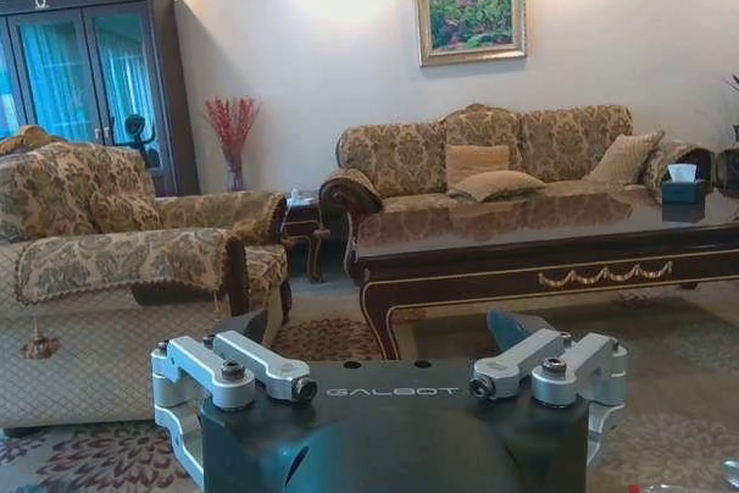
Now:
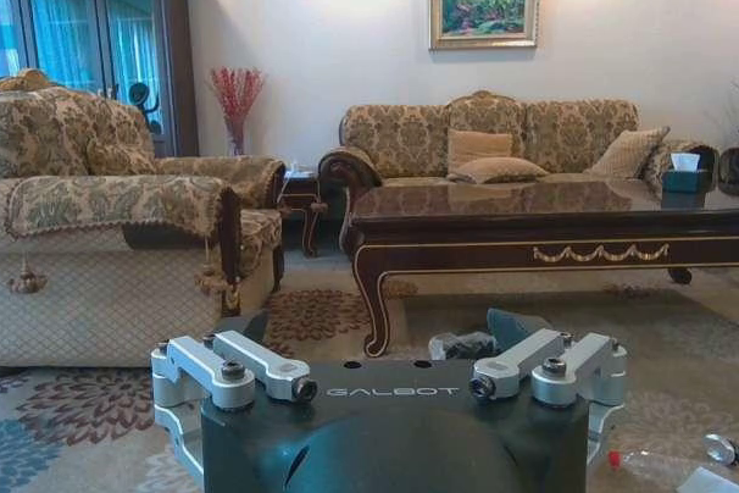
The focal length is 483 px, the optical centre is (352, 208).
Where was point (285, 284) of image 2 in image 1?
[294, 316]
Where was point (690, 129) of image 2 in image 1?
[685, 130]
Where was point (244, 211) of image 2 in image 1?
[249, 250]
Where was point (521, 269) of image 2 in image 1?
[528, 295]
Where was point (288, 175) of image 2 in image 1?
[289, 203]
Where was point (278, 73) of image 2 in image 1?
[272, 100]
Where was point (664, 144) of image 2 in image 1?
[659, 148]
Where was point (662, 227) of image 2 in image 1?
[664, 245]
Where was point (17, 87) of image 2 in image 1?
[18, 146]
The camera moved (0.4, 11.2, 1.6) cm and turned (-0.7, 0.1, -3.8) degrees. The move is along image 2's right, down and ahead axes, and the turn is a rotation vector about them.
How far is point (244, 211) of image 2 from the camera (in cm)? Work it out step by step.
Match in image 1: (249, 250)
Lens distortion: small
Corrected for the turn = (249, 250) rotated by (0.7, -0.1, 3.8) degrees = (246, 237)
Disparity in y = 237 - 211 = 26 px
Pixels from centre = 237 - 208 = 29 px
Depth = (focal length * move down - pixels from centre * move ahead) / disparity = (483 * 11.2 - 29 * 1.6) / 26 = (5409.6 - 46.4) / 26 = 5363.2 / 26 = 206.3 cm
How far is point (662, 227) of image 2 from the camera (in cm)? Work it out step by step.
Match in image 1: (664, 245)
Lens distortion: small
Corrected for the turn = (664, 245) rotated by (0.7, -0.1, 3.8) degrees = (660, 260)
Disparity in y = 260 - 227 = 33 px
Pixels from centre = 260 - 208 = 52 px
Depth = (focal length * move down - pixels from centre * move ahead) / disparity = (483 * 11.2 - 52 * 1.6) / 33 = (5409.6 - 83.2) / 33 = 5326.4 / 33 = 161.4 cm
